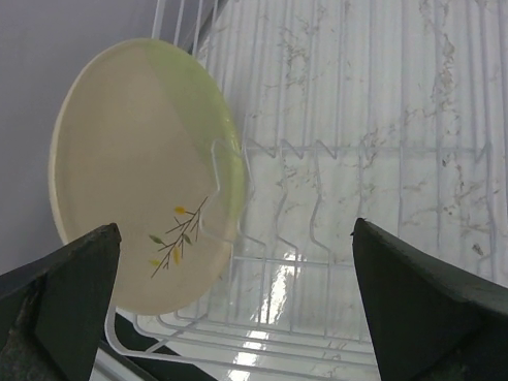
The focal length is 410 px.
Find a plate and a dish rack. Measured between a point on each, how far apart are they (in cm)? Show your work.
Plate: at (145, 151), depth ≈ 30.0 cm
Dish rack: at (392, 99), depth ≈ 40.6 cm
Offset across the image ≈ 23.3 cm
Depth offset = 40.6 - 30.0 = 10.6 cm
Distance = sqrt(offset across the image^2 + depth offset^2) = sqrt(23.3^2 + 10.6^2) = 25.6 cm
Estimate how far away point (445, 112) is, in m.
0.391
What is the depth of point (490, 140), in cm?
37.4
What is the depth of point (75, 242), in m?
0.124
